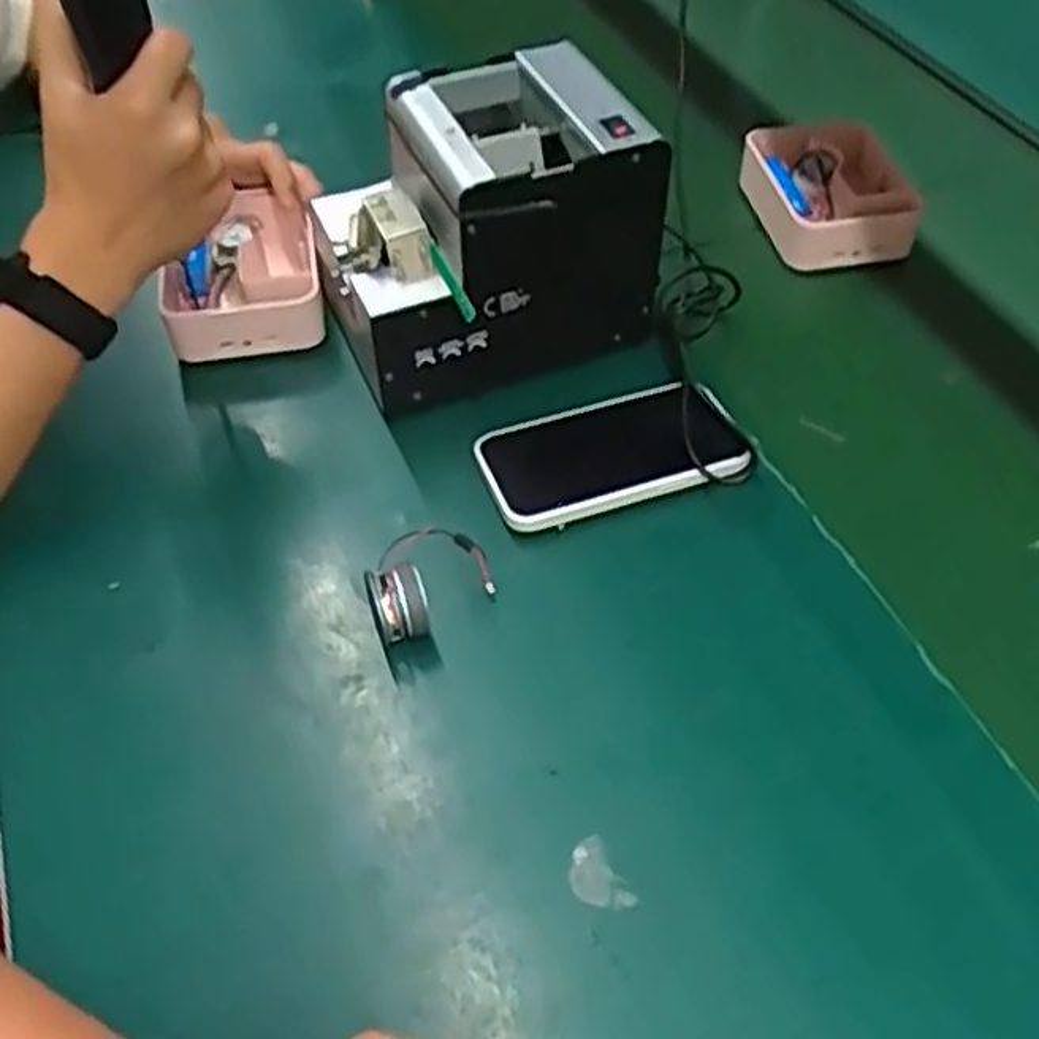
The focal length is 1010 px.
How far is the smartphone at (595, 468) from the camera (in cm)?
58.7
